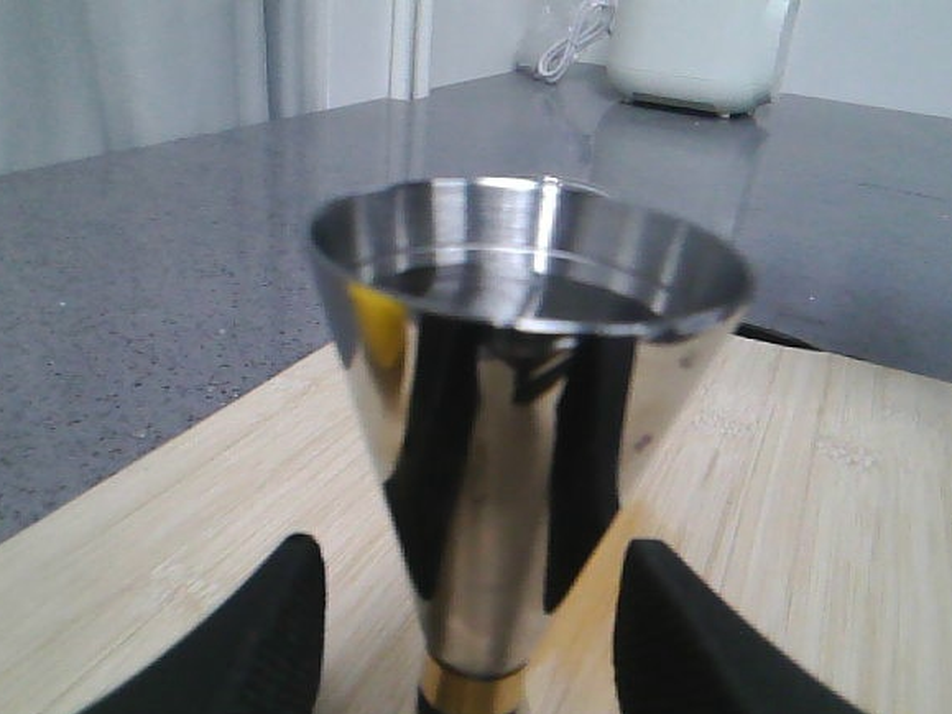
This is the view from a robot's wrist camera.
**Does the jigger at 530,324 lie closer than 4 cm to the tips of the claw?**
no

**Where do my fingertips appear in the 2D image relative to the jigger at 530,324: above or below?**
below

